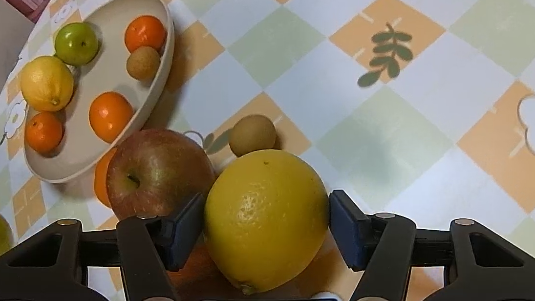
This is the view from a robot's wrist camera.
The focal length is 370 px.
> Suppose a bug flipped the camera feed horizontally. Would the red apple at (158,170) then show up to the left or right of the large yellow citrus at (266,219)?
right
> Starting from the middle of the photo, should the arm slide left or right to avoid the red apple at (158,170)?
right
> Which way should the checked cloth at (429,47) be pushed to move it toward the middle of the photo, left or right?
left
